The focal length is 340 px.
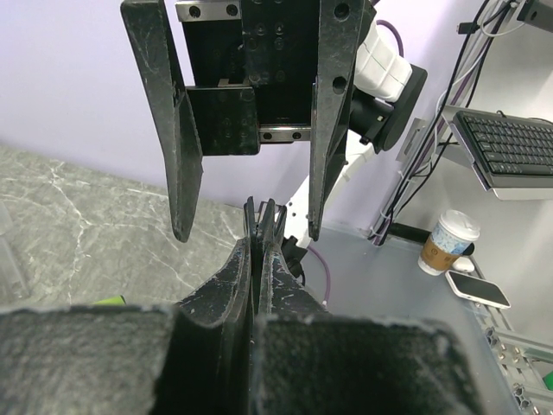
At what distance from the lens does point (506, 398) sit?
1.900 ft

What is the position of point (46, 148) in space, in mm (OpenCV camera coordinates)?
(-569, -152, 831)

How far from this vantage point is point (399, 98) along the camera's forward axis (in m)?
0.473

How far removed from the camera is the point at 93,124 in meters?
0.783

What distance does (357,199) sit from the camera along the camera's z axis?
83.6 cm

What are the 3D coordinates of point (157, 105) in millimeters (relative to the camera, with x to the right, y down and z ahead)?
(-62, -55, 177)

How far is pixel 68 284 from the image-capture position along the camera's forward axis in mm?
544

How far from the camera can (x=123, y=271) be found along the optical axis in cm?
59.2

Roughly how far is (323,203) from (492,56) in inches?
27.71

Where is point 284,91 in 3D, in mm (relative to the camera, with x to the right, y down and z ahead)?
(6, -74, 211)

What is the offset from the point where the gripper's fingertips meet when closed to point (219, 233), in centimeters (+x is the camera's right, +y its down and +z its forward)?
(-11.6, 3.4, 58.1)

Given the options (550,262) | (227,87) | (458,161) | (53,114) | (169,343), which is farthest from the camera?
(550,262)

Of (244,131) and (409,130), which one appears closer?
(244,131)

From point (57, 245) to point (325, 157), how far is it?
604 mm

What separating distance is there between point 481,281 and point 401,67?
0.618 metres

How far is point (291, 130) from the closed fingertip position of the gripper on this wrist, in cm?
10.6

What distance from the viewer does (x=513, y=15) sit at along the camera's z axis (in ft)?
1.761

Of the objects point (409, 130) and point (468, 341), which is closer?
point (468, 341)

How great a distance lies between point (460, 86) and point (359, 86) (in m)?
0.333

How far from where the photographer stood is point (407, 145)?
2.441 ft

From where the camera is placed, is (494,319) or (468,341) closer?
(468,341)

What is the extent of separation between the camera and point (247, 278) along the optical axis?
4.06 inches

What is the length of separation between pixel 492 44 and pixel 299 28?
0.674 m

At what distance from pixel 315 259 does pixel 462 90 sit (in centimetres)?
44.5

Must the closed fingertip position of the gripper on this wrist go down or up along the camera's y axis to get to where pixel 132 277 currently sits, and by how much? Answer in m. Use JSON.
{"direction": "down", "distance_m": 0.101}

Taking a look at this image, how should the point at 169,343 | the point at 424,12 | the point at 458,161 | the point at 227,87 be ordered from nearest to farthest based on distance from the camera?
the point at 169,343
the point at 227,87
the point at 424,12
the point at 458,161

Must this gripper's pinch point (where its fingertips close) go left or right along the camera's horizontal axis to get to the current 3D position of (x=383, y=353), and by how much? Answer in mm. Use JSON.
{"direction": "right", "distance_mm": 16}
